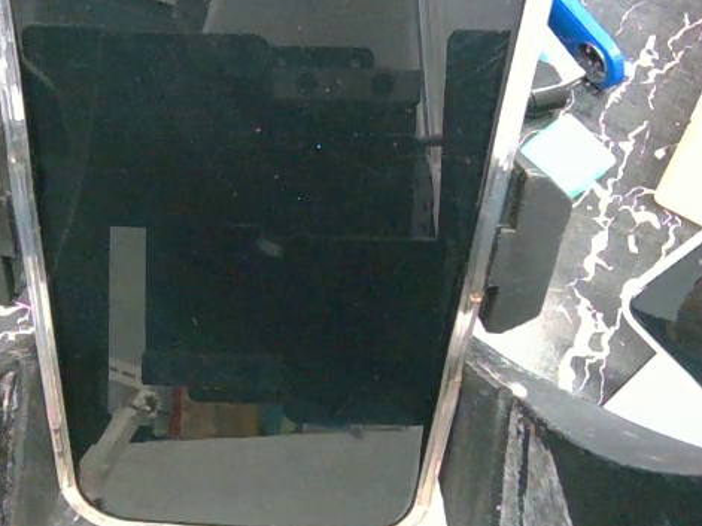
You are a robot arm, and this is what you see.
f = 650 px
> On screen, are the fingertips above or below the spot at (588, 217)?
below
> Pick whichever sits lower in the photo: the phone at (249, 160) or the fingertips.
the fingertips
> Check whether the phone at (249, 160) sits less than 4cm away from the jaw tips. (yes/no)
no
